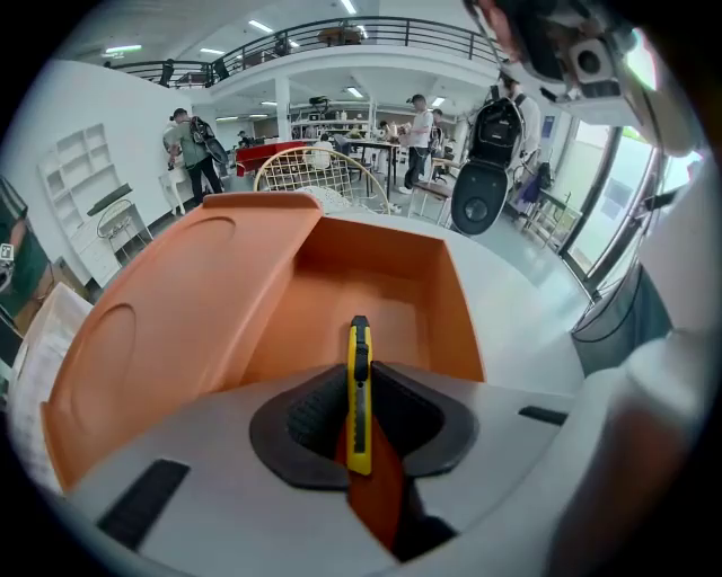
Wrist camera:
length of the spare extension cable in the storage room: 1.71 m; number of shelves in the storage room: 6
(1) Camera-to-yellow utility knife seen at (359, 378) range?
Solution: 10 cm
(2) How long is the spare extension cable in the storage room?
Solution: The spare extension cable is 1.71 m long.
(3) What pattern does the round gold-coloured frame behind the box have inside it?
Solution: A wire grid
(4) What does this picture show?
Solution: A gripper holds a yellow and black utility knife in front of an open orange box on a white table, with people standing in a large workshop-like room behind.
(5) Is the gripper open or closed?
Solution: It is closed around an object.
